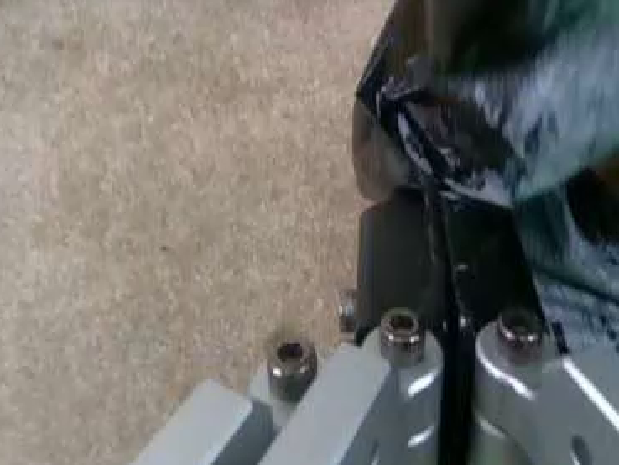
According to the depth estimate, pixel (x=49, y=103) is 43 cm from the camera.
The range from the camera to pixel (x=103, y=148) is 41 cm.
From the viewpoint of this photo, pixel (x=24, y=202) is 39 cm away.
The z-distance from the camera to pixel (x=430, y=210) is 12 cm.
